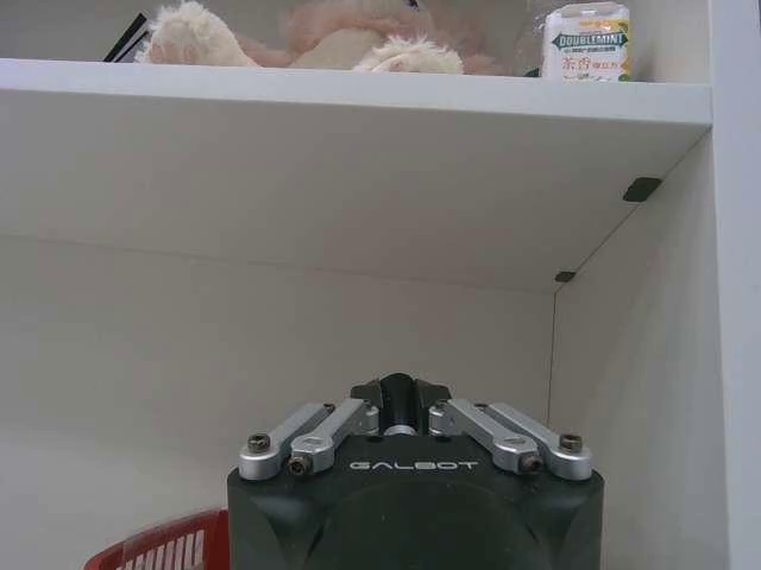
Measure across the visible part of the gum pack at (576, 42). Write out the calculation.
True span ≈ 4.0 cm
Endpoints: (542, 42), (629, 42)
Span in the image = 629 - 542 = 87 px
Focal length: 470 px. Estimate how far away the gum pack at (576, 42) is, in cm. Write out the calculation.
Depth = focal length · true span / span in the image = 470 · 4.0 / 87 = 21.6 cm
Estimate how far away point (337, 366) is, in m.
0.387
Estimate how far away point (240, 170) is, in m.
0.256
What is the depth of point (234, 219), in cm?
32.7
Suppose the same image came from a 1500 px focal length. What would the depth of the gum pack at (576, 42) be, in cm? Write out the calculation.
Depth = focal length · true span / span in the image = 1500 · 4.0 / 87 = 69.0 cm
